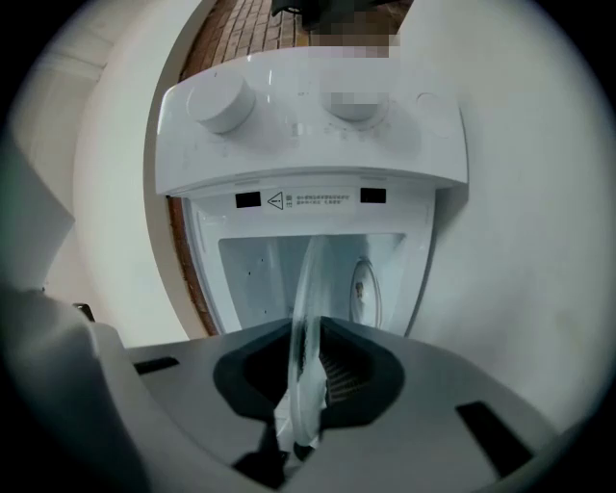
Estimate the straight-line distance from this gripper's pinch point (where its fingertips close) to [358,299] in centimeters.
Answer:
22.5

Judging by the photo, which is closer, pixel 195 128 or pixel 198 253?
pixel 195 128

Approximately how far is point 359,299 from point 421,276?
16.7cm

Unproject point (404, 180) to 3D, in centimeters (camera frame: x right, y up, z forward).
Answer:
(8.0, 5.5, 10.4)

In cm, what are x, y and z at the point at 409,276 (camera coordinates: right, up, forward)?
(11.1, -3.5, 14.2)

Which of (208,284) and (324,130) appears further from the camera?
(208,284)

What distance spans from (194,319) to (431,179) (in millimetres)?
854

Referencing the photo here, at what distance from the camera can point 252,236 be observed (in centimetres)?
12.1

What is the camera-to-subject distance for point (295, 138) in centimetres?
7.2

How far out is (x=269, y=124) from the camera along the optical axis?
0.068 m

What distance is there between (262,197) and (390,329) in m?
0.220

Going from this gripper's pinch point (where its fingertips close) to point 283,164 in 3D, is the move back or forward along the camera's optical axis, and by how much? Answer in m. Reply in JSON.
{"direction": "back", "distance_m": 0.027}

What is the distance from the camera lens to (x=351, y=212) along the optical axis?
0.380 feet

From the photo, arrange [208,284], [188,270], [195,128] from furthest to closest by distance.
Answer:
1. [188,270]
2. [208,284]
3. [195,128]

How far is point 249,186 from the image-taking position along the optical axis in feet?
0.350

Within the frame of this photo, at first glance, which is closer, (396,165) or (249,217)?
(396,165)

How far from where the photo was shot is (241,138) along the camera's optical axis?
71 millimetres

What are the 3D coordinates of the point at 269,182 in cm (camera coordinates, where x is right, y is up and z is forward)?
(-3.1, 4.9, 10.6)

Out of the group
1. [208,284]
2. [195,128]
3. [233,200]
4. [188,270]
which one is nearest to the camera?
[195,128]

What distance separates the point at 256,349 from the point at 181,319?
0.683 m

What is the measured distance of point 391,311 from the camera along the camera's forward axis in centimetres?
16.8

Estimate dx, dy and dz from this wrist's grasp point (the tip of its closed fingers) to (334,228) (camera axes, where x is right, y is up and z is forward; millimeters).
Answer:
(28, 67, 14)

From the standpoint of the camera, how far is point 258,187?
4.24 inches

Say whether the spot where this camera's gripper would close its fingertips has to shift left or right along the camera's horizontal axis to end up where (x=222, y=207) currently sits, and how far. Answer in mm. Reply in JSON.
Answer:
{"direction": "left", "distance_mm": 68}

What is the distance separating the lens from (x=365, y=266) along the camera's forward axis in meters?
0.261

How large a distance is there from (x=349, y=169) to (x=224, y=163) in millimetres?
80

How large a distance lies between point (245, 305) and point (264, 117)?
18.9cm
